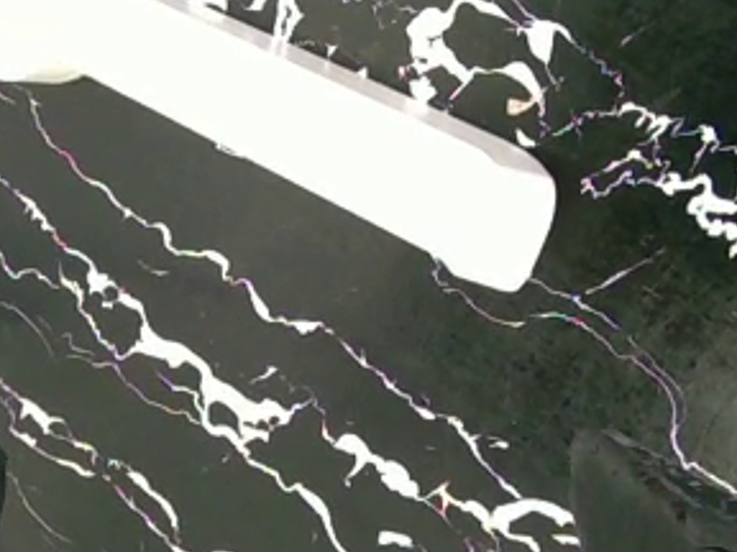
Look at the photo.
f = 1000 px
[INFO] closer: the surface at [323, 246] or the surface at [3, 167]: the surface at [323, 246]
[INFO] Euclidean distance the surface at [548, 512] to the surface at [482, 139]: 10.1cm
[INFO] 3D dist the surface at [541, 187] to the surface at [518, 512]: 9.4cm
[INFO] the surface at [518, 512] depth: 27.2cm
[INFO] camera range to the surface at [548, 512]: 26.8cm
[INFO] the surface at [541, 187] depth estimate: 23.1cm
